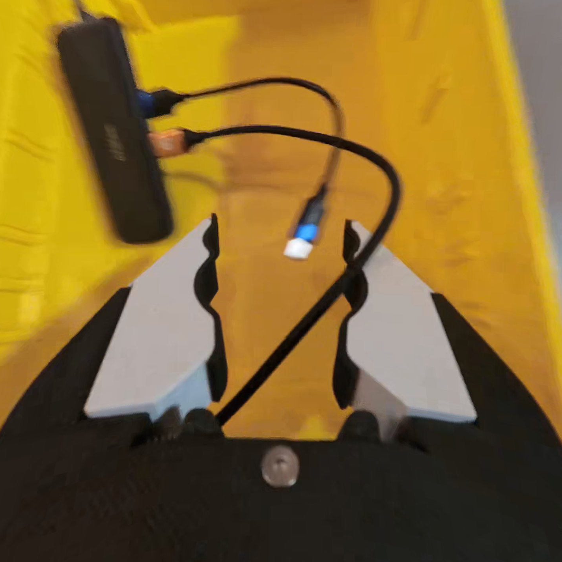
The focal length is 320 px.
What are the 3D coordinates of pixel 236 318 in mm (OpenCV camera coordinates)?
(-27, 21, 198)

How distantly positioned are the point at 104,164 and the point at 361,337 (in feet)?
0.575

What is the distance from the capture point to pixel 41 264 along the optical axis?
164 mm

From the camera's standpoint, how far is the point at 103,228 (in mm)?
203

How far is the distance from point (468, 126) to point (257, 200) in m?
0.126

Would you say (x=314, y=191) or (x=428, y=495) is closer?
(x=428, y=495)

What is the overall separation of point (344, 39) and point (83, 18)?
0.161 m

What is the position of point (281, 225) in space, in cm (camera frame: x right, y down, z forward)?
(0.1, -3.7, 20.1)

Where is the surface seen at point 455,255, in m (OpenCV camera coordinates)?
(0.071, -0.011, 0.128)

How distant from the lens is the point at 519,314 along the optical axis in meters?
0.098

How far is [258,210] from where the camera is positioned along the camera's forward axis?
20.3 cm

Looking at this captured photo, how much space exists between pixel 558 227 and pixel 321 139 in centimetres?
15.1

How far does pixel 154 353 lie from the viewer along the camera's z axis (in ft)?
0.244

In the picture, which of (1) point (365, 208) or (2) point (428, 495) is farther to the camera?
(1) point (365, 208)

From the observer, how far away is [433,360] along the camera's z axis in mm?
73

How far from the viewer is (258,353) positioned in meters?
0.195

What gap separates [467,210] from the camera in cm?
11.7

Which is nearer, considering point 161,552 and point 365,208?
point 161,552

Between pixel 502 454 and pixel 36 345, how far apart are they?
0.624 feet

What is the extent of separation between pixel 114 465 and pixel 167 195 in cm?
16.2

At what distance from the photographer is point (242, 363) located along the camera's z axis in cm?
19.5
